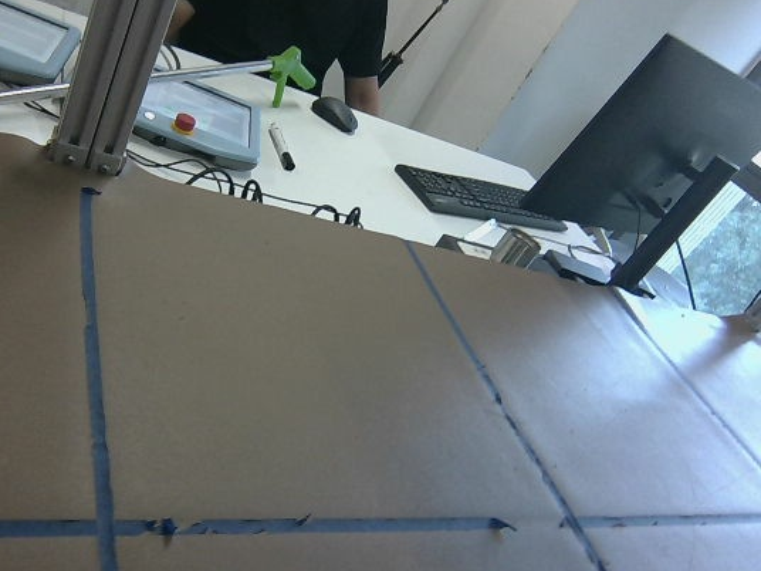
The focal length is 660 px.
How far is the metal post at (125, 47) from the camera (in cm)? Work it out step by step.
Real size ≈ 6.1 cm
Opposite edges: (84, 34), (155, 58)
Size in the image = √((155 - 84)² + (58 - 34)²) = 75 px
Depth = focal length · real size / size in the image = 660 · 6.1 / 75 = 53.7 cm
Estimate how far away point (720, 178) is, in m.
1.087
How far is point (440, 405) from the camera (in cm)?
60.9
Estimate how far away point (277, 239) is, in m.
0.706
